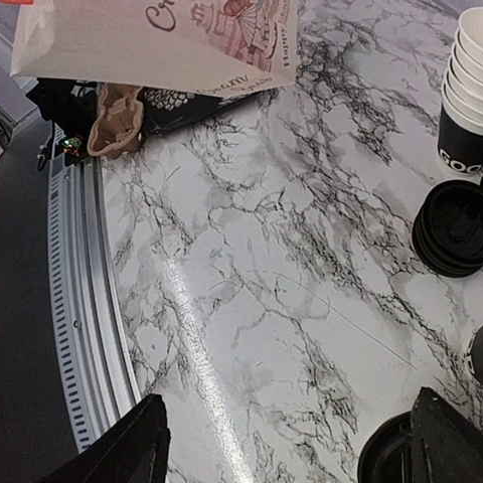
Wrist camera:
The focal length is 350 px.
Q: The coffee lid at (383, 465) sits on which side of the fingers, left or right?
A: Right
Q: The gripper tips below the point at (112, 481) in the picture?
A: No
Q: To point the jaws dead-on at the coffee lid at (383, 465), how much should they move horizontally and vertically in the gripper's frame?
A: Right 6 centimetres and down 12 centimetres
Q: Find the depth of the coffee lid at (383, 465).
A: About 19 centimetres
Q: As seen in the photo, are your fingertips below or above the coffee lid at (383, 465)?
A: Above
